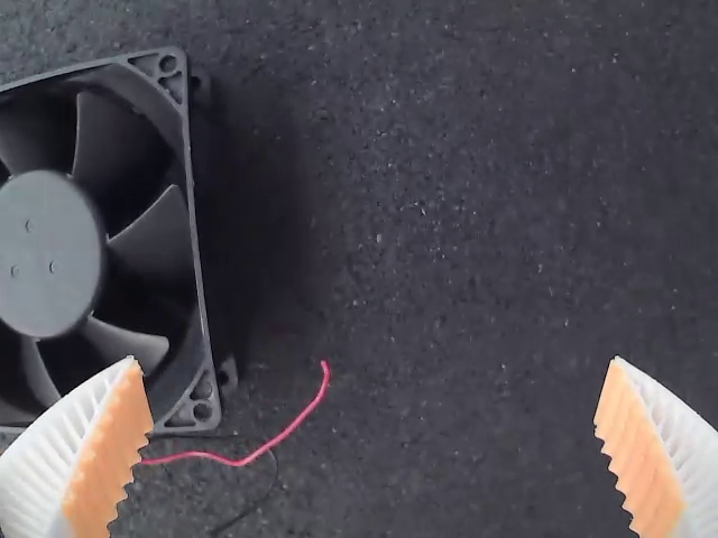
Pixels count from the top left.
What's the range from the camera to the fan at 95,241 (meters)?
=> 0.136 m
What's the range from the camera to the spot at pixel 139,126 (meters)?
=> 0.141 m
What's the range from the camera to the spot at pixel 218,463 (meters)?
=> 0.176 m
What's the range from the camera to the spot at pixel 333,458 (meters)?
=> 0.178 m
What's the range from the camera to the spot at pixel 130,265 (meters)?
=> 0.141 m
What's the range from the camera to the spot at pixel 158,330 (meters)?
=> 0.144 m
